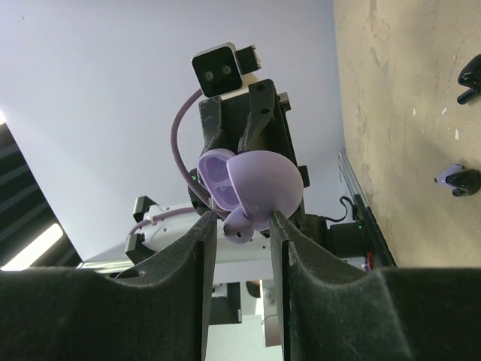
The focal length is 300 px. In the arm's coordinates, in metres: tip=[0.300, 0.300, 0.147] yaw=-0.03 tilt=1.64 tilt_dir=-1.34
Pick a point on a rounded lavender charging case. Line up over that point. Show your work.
Rounded lavender charging case: pixel (254, 183)
Going straight down, the gripper lands at: (243, 215)
Offset right in the picture ≈ -0.010 m (measured in the arm's xy plane; from this camera angle, the point appears right of the landing spot)
Offset up in the picture ≈ -0.012 m (measured in the arm's xy plane; from this camera angle, the point appears above the landing spot)
Picture right, in the arm's axes = (cos(yaw), sin(yaw)) = (cos(-0.03), sin(-0.03)) = (1.000, -0.030)
Picture up, in the arm's axes = (-sin(yaw), cos(yaw)) = (0.030, 1.000)
Move = offset right · picture right + offset up · picture up = -0.010 · (1.000, -0.030) + (-0.012) · (0.030, 1.000) = (-0.010, -0.012) m
Target = tip + move = (0.300, 0.300) + (-0.010, -0.012) = (0.290, 0.288) m
Distance to move = √((-0.010)² + (-0.012)²) = 0.016 m
Lined up already (within 0.02 m)? 0.016 < 0.02, so yes
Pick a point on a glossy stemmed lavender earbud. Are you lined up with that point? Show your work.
Glossy stemmed lavender earbud: pixel (463, 180)
Going straight down, the gripper lands at: (243, 215)
Offset right in the picture ≈ 0.051 m
Offset up in the picture ≈ -0.026 m (measured in the arm's xy plane; from this camera angle, the point appears above the landing spot)
Picture right, in the arm's axes = (cos(yaw), sin(yaw)) = (cos(-0.03), sin(-0.03)) = (1.000, -0.030)
Picture up, in the arm's axes = (-sin(yaw), cos(yaw)) = (0.030, 1.000)
Move = offset right · picture right + offset up · picture up = 0.051 · (1.000, -0.030) + (-0.026) · (0.030, 1.000) = (0.050, -0.028) m
Target = tip + move = (0.300, 0.300) + (0.050, -0.028) = (0.350, 0.272) m
Distance to move = √(0.050² + (-0.028)²) = 0.057 m
Lined up (within 0.02 m)? 0.057 ≥ 0.02, so no
